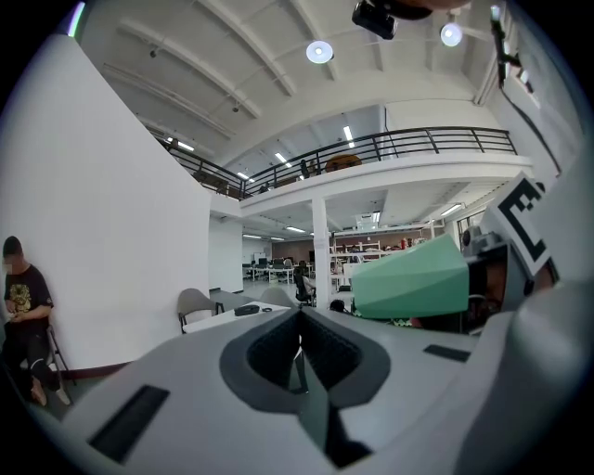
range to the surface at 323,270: 261 centimetres.
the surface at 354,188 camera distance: 246 centimetres.
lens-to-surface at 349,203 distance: 378 centimetres.
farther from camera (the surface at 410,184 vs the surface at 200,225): The surface at 410,184.
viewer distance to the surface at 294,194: 309 centimetres.
